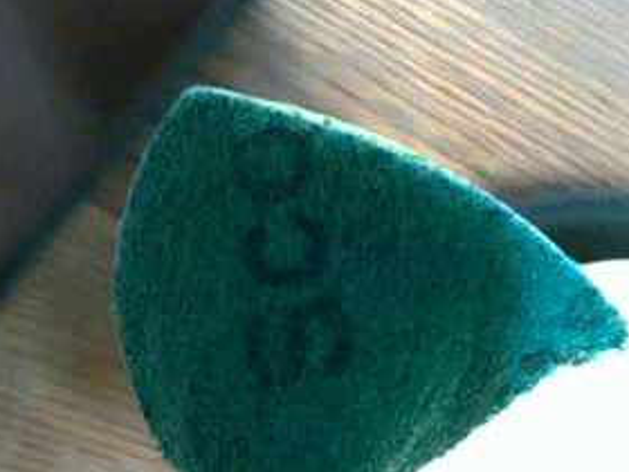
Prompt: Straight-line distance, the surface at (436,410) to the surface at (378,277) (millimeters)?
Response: 16 mm.

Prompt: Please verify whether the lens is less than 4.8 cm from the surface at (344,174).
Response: No.

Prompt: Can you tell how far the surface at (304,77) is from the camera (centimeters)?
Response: 25.2 cm.

